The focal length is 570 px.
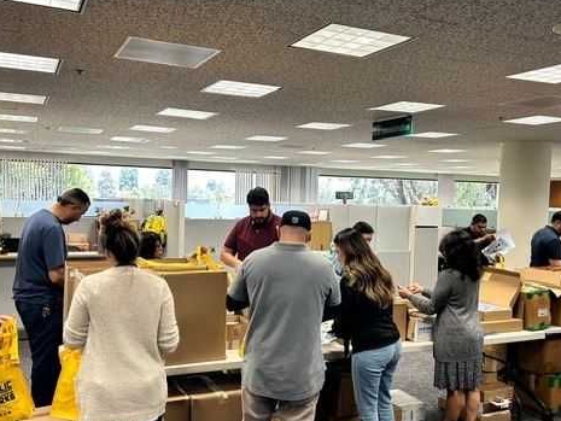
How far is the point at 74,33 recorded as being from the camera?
3.46 m

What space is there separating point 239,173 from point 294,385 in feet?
44.7

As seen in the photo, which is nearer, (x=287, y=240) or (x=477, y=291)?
(x=287, y=240)

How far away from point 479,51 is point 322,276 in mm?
1949

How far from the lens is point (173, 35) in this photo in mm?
3423

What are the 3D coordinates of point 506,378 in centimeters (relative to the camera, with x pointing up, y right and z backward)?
(-124, 167, -420)

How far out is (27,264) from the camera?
320cm

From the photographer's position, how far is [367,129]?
779 cm

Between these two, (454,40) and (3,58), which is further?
(3,58)

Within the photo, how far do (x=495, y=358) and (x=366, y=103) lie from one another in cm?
273

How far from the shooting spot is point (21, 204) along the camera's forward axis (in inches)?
343

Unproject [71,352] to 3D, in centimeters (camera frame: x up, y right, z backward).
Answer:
(-66, -97, -264)

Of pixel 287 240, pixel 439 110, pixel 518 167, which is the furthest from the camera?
pixel 518 167

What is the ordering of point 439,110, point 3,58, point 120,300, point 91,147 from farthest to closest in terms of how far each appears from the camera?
point 91,147
point 439,110
point 3,58
point 120,300

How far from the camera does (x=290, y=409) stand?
2.48 metres

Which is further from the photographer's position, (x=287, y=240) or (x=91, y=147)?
(x=91, y=147)

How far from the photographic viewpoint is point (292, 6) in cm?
283

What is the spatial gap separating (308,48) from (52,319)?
224 centimetres

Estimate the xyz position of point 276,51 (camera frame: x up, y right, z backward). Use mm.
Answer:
(1024, -23, -3754)

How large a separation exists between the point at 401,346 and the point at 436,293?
0.41 m

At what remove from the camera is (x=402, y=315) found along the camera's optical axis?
3.53 metres

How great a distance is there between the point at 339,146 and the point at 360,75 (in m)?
5.86

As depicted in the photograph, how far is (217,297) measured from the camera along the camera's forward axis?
281 centimetres
